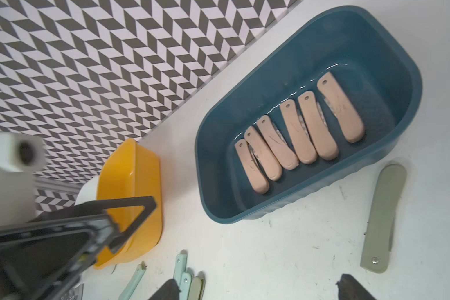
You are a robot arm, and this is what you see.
Question: my fingertips and the blue storage box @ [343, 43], less than 0.4 m apart? Return a boolean.
Answer: True

